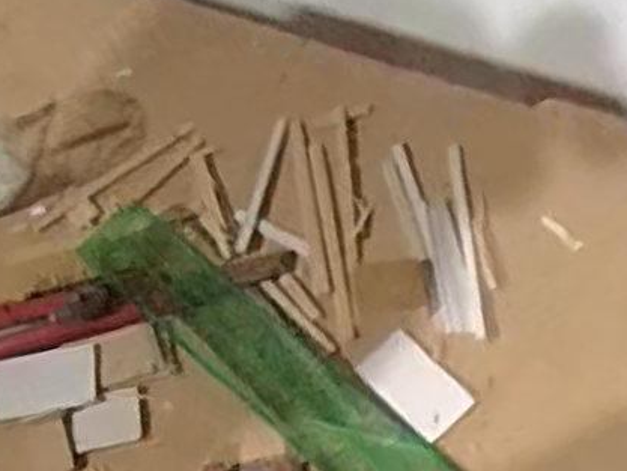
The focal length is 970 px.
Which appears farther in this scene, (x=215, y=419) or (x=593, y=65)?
(x=593, y=65)

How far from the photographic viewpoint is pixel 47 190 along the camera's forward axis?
56.3cm

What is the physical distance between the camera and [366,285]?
1.691 feet

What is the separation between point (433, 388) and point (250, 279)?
116 mm

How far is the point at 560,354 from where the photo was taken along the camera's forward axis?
0.488m

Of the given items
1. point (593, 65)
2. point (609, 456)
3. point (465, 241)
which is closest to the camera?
point (609, 456)

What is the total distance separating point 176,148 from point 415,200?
0.464ft

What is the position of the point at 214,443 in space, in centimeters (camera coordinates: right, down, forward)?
(-4.9, 10.3, 48.4)

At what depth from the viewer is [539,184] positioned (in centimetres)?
54.1

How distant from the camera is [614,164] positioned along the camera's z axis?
21.55 inches

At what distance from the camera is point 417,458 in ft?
1.551

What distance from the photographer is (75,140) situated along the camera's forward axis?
1.900ft

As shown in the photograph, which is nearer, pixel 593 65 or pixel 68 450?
pixel 68 450

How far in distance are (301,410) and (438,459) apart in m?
0.072

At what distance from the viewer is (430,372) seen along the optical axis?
48.9 centimetres

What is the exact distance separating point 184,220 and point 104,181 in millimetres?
54

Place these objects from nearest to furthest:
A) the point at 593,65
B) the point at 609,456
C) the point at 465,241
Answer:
the point at 609,456 < the point at 465,241 < the point at 593,65

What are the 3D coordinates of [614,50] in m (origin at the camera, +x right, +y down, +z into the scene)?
(0.265, -0.163, 0.846)

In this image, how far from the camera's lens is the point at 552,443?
1.534ft

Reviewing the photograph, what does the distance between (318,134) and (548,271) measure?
0.489 feet

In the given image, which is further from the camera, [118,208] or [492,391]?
[118,208]

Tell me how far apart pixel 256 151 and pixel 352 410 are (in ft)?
0.527

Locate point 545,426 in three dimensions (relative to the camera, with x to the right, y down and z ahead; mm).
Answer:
(114, 94, 471)
